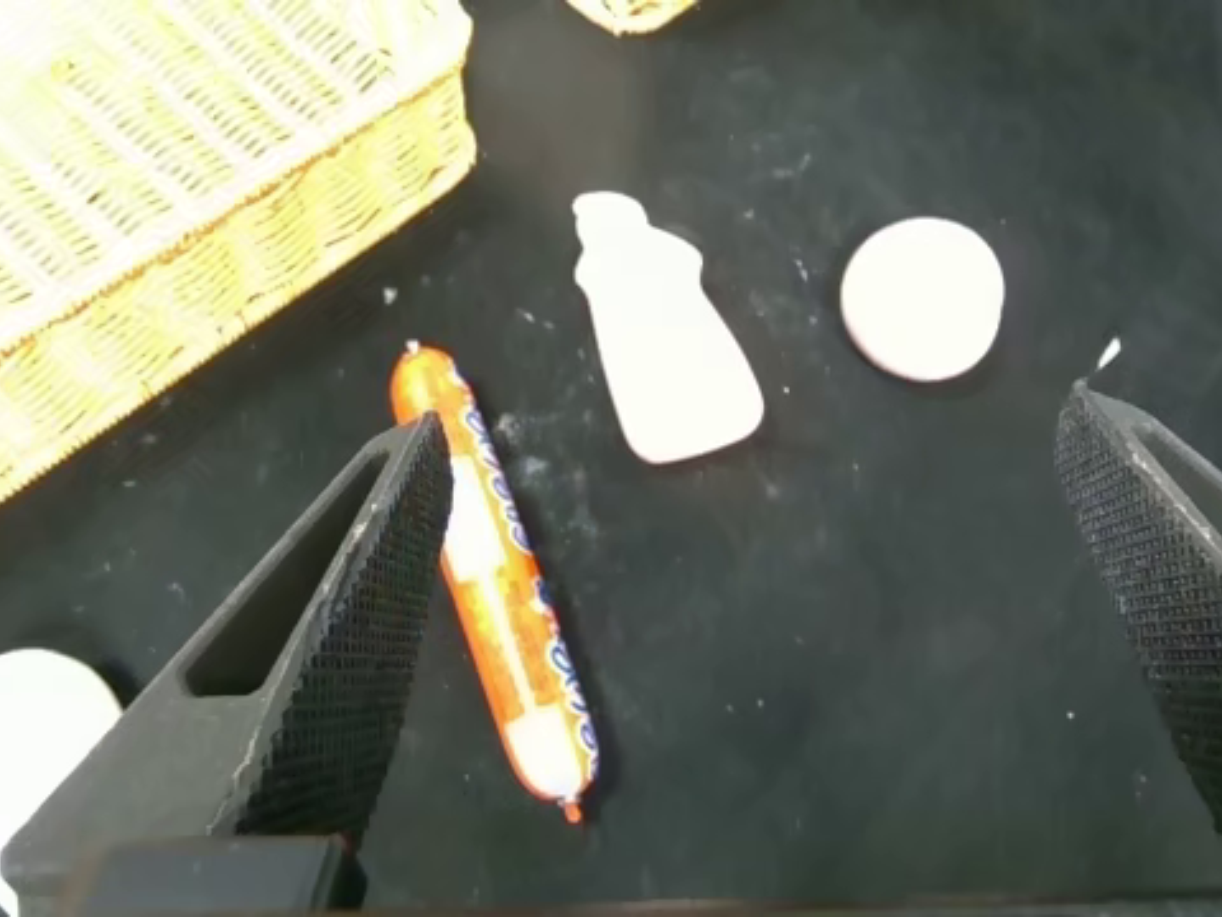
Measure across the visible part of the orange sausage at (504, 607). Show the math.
Physical size ≈ 17.6 cm
Opposite edges: (412, 342), (577, 818)
Apparent size = sqrt((577 - 412)^2 + (818 - 342)^2) = 504 px
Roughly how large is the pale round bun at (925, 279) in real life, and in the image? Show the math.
Physical size ≈ 6.8 cm
Opposite edges: (907, 379), (936, 221)
Apparent size = sqrt((936 - 907)^2 + (379 - 221)^2) = 161 px
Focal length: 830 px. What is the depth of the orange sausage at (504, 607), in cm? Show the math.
Depth = focal length * physical size / apparent size = 830 * 17.6 / 504 = 29.0 cm
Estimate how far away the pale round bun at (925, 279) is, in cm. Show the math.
Depth = focal length * physical size / apparent size = 830 * 6.8 / 161 = 35.1 cm
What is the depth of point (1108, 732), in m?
0.31
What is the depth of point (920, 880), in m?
0.28
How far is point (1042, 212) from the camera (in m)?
0.41
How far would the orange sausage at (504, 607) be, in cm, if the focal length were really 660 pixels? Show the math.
Depth = focal length * physical size / apparent size = 660 * 17.6 / 504 = 23.0 cm
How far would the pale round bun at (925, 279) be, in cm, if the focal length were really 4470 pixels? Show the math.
Depth = focal length * physical size / apparent size = 4470 * 6.8 / 161 = 188.8 cm
